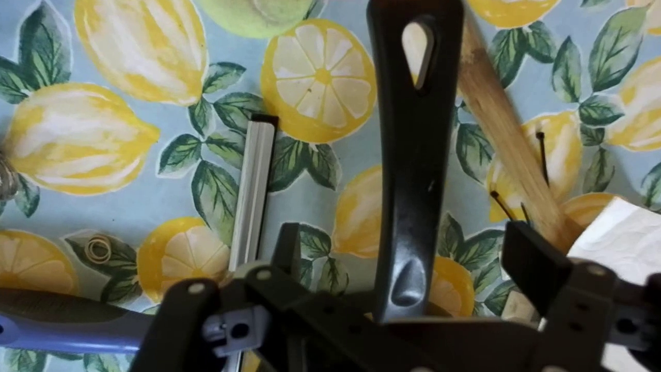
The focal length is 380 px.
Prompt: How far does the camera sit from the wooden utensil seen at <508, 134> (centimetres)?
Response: About 26.5 centimetres from the camera.

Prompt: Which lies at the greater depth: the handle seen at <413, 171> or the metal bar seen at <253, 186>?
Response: Farther: the metal bar

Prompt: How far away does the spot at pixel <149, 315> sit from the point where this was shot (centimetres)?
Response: About 24.3 centimetres from the camera.

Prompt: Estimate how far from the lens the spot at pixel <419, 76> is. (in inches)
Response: It's about 5.7 inches away.

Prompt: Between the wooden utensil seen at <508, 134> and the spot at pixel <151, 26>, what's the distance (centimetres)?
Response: Best guess: 24.3 centimetres.

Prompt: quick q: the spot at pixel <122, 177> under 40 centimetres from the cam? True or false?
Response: true

